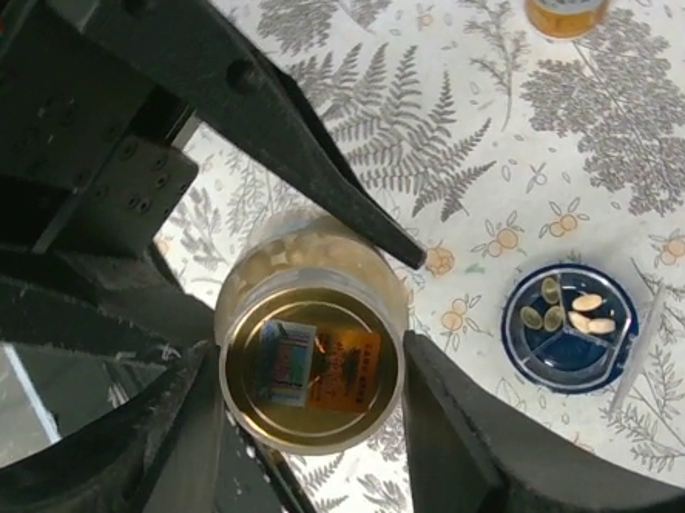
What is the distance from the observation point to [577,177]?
411 millimetres

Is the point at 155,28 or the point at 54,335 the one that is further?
the point at 54,335

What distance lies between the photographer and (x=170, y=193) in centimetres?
21.6

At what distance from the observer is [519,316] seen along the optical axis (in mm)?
399

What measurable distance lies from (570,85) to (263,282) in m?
0.340

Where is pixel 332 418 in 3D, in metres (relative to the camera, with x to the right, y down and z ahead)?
(-0.002, 0.032, 0.132)

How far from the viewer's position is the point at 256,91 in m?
0.162

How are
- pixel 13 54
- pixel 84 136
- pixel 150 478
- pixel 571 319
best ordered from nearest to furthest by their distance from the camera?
1. pixel 150 478
2. pixel 13 54
3. pixel 84 136
4. pixel 571 319

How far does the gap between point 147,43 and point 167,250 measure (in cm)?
34.5

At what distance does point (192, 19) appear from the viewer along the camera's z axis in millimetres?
144

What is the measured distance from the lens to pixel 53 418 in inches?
18.51

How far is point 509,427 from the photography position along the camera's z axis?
0.089m

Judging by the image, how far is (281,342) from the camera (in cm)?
13.2

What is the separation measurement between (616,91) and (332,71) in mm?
181

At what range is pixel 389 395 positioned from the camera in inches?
4.06

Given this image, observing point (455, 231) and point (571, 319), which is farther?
point (455, 231)

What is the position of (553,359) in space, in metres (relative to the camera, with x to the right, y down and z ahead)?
(0.122, 0.060, 0.393)

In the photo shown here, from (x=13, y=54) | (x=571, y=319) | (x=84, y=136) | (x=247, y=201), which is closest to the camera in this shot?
(x=13, y=54)

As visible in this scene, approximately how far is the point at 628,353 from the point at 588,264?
0.056m

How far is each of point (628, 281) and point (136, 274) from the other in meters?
0.297

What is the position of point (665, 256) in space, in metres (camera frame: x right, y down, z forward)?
(0.187, 0.000, 0.393)

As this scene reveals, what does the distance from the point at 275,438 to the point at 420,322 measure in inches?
11.66

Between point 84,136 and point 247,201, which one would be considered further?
point 247,201
